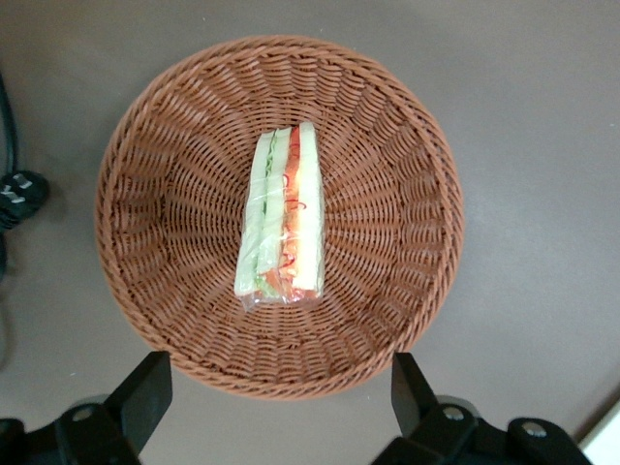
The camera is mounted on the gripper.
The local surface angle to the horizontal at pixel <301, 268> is 28 deg.
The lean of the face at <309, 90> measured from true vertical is 29 deg.
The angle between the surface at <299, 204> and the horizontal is 40 deg.
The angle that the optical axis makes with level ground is 82 deg.
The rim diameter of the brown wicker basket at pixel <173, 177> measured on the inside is 0.270 m.
